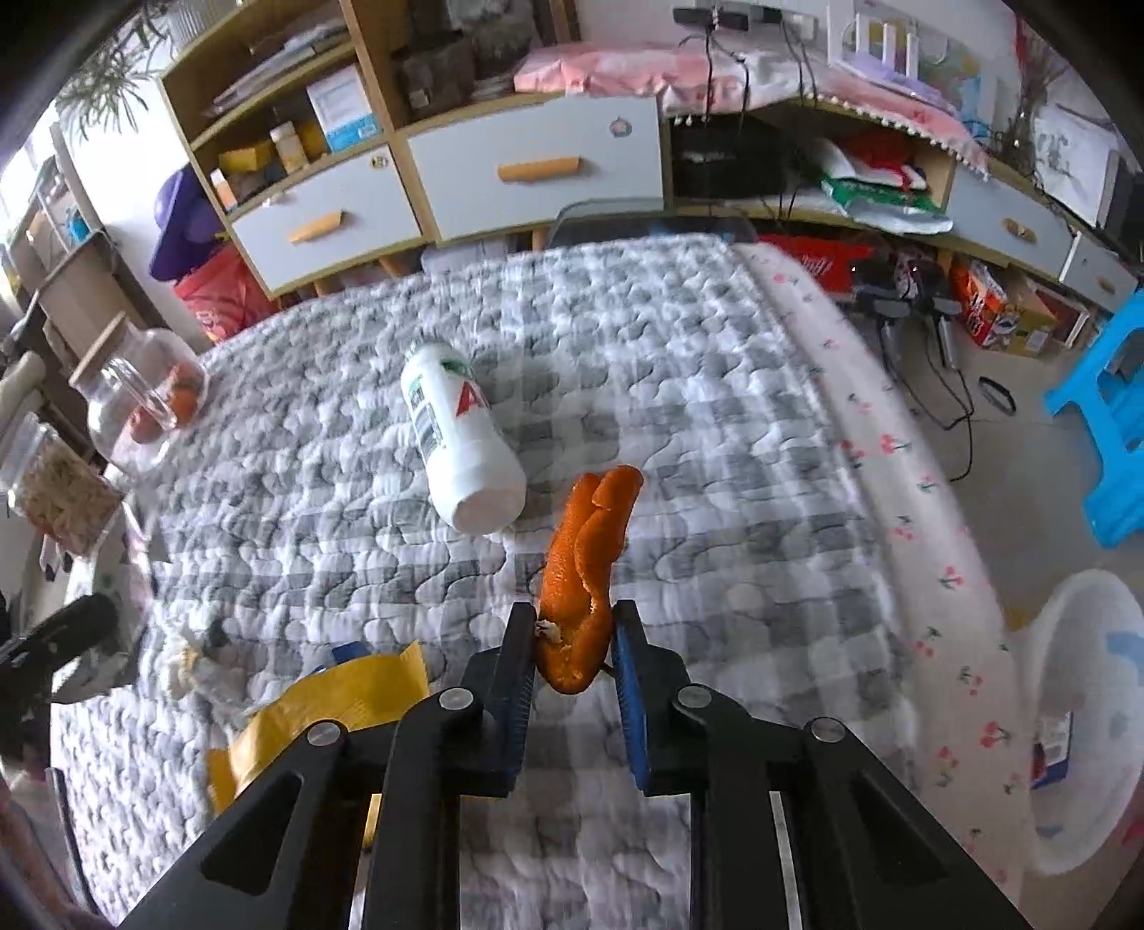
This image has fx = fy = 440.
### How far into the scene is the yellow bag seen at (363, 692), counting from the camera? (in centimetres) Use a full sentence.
The yellow bag seen at (363, 692) appears at a camera distance of 12.2 centimetres.

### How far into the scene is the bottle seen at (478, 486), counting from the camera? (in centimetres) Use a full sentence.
The bottle seen at (478, 486) appears at a camera distance of 15.5 centimetres.

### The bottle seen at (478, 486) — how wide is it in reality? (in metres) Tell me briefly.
The bottle seen at (478, 486) has a width of 0.033 metres.

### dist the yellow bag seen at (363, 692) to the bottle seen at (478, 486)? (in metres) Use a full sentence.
The bottle seen at (478, 486) lies at a distance from the yellow bag seen at (363, 692) of about 0.082 metres.

